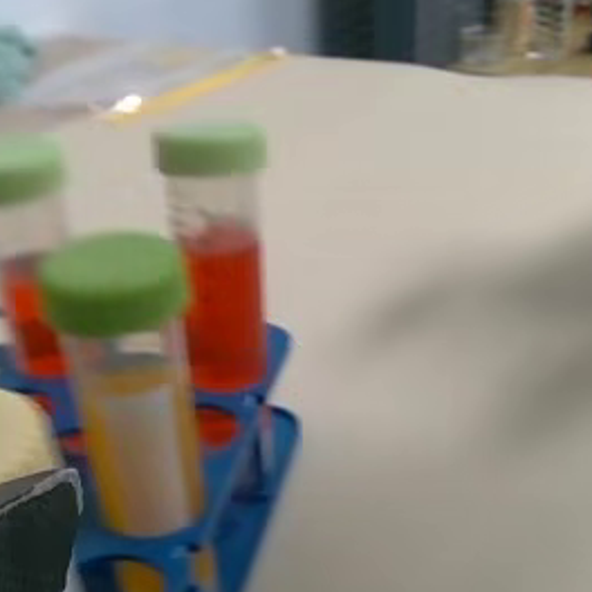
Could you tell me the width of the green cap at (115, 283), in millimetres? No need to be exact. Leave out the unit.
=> 30
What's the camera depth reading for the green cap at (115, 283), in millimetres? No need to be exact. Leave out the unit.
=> 185
